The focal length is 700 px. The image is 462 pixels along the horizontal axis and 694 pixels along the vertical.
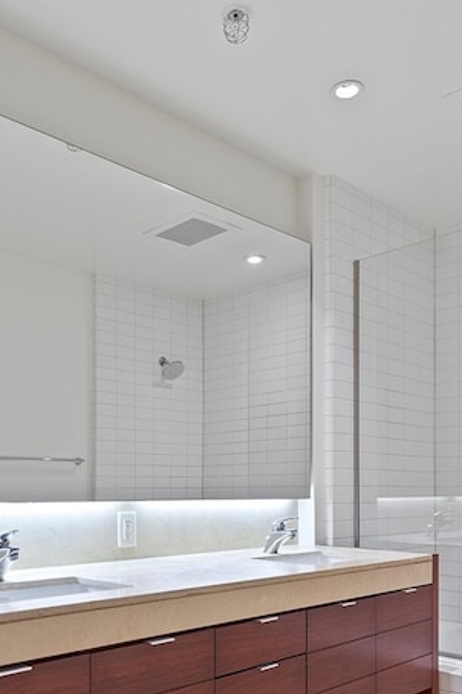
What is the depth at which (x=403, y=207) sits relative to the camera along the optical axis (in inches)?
154

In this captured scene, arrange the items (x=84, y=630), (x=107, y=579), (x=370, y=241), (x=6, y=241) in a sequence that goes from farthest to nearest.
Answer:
1. (x=370, y=241)
2. (x=6, y=241)
3. (x=107, y=579)
4. (x=84, y=630)

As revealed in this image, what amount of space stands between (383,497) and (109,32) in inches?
87.1

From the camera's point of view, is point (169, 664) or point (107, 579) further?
point (107, 579)

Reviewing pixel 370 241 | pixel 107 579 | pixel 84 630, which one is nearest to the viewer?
pixel 84 630

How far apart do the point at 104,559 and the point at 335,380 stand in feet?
4.73

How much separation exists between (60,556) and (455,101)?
7.39ft

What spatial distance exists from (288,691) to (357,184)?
2482 mm

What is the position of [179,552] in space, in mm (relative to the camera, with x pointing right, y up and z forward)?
(-205, -822, 2677)

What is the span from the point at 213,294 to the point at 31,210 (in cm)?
85

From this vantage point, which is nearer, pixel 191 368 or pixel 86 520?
pixel 86 520

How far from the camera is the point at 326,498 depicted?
3.17 meters

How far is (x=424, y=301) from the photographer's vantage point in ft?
12.1

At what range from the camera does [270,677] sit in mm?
1902

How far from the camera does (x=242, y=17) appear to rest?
2.43 meters

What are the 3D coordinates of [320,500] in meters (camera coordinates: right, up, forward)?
(0.41, -0.72, 3.18)

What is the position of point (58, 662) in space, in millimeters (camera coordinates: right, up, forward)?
(-379, -692, 1410)

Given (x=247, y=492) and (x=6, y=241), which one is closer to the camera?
(x=6, y=241)

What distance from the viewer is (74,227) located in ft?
8.14

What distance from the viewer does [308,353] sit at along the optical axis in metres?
3.31

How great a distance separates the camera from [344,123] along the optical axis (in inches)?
121

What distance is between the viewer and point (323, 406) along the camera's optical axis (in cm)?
328

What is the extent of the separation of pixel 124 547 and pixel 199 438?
57 cm
